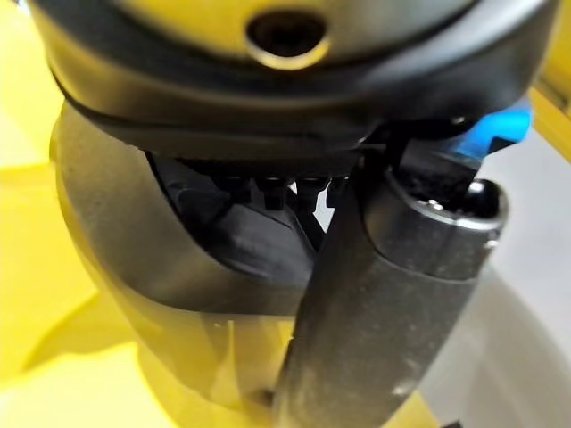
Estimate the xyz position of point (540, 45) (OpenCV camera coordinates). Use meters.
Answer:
(0.040, -0.030, 0.044)

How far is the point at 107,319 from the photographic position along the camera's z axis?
0.083 meters

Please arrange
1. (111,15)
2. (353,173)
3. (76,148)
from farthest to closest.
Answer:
(76,148) → (353,173) → (111,15)

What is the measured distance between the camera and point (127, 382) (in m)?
0.073

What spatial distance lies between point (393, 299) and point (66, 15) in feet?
0.246

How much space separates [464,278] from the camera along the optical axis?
0.177ft

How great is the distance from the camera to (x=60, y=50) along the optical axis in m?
0.042

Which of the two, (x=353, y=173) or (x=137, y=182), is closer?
(x=353, y=173)

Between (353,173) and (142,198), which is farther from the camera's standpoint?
(142,198)

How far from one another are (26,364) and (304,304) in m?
0.073

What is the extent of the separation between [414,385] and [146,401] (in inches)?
2.76

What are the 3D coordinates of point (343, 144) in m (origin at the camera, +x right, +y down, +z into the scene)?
(0.009, -0.016, 0.055)

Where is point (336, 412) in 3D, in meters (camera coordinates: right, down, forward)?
(0.010, 0.049, 0.071)

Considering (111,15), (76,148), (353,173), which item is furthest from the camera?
(76,148)

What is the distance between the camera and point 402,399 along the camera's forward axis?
2.64 inches

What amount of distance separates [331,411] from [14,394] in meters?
0.078

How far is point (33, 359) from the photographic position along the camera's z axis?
6.8 cm

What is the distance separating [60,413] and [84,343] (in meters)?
0.017

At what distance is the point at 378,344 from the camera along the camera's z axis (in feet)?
0.203

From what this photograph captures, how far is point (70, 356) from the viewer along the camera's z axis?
0.072 meters

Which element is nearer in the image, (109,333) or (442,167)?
(442,167)

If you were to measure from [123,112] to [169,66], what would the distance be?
0.013 m

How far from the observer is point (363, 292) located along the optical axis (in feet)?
0.197
